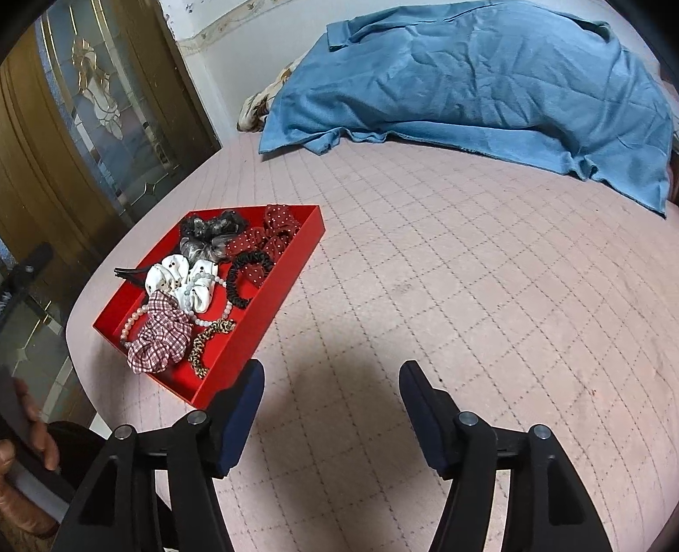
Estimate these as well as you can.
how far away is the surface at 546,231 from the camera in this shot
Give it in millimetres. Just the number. 245
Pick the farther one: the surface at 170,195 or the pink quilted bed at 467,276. surface at 170,195
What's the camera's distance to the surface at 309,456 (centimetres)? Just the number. 14.7
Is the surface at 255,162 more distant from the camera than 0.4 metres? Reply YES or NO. YES
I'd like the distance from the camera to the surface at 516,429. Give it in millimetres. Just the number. 128
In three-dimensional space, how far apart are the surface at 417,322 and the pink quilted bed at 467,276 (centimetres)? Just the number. 7.1
